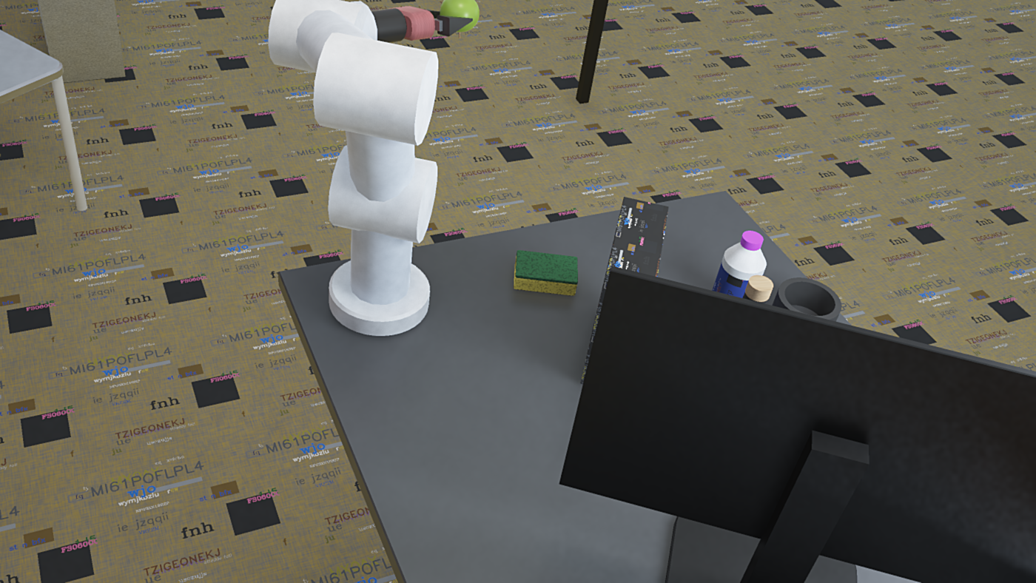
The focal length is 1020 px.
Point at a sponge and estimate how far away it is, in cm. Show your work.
Location: (545, 273)
Opposite edges: (514, 269), (577, 276)
Size in the image = sqrt((577 - 514)**2 + (276 - 269)**2) = 63 px
True size ~ 9.5 cm
Distance = focal length * true size / size in the image = 1020 * 9.5 / 63 = 153.8 cm
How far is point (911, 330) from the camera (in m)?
3.00
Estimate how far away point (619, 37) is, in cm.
416.0
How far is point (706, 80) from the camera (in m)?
3.98
